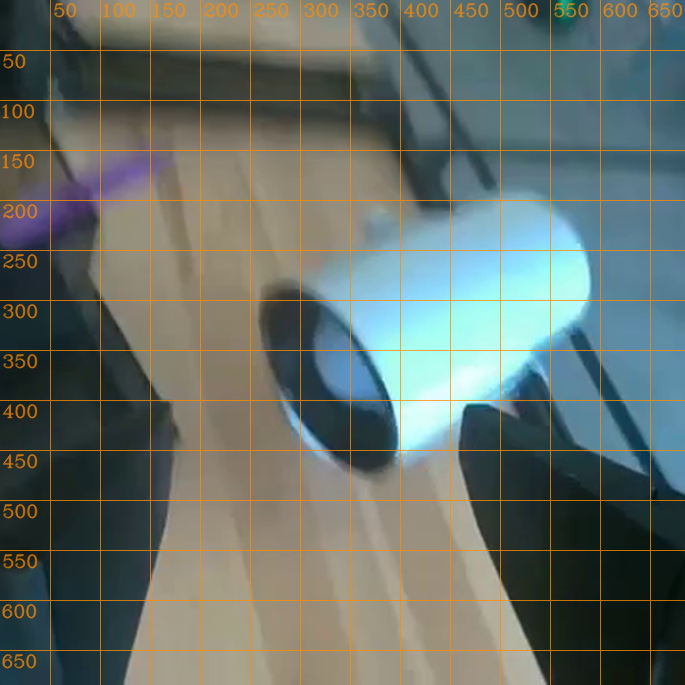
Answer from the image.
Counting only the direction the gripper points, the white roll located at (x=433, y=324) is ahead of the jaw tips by 16.4 cm.
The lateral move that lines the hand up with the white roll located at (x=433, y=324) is 6.7 cm right.
